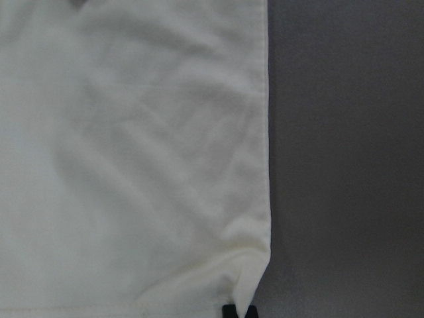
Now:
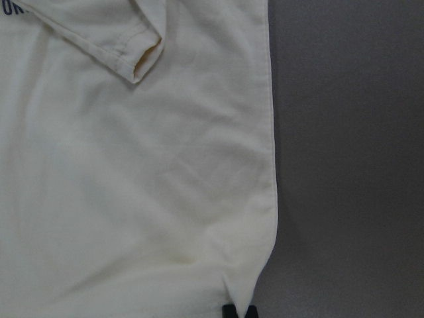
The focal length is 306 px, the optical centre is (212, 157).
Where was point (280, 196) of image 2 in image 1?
[273, 154]
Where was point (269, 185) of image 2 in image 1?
[260, 141]
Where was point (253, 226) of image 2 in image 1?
[238, 192]
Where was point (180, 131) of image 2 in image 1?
[144, 65]
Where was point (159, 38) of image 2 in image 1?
out of view
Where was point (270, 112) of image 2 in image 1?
[264, 42]
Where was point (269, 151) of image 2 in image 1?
[262, 94]
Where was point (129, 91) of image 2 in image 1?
[75, 9]
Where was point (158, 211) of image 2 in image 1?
[114, 171]
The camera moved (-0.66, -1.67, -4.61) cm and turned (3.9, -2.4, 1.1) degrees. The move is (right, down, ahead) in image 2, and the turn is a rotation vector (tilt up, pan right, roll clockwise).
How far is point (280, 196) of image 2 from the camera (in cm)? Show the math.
Match in image 1: (273, 154)
Lens distortion: small
Without the rotation = (273, 154) rotated by (-3.9, 2.4, -1.1) degrees = (287, 174)
Shift in y = 174 - 196 = -22 px
Pixels from centre = 174 - 157 = 17 px
Depth = (focal length * move down - pixels from centre * move ahead) / shift = (306 * (-1.67) - 17 * (-4.61)) / (-22) = (-511.02 - (-78.37)) / (-22) = -432.65 / (-22) = 19.7 cm
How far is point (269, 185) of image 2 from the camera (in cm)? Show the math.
Match in image 1: (260, 141)
Lens distortion: small
Without the rotation = (260, 141) rotated by (-3.9, 2.4, -1.1) degrees = (273, 161)
Shift in y = 161 - 185 = -24 px
Pixels from centre = 161 - 157 = 4 px
Depth = (focal length * move down - pixels from centre * move ahead) / shift = (306 * (-1.67) - 4 * (-4.61)) / (-24) = (-511.02 - (-18.44)) / (-24) = -492.58 / (-24) = 20.5 cm
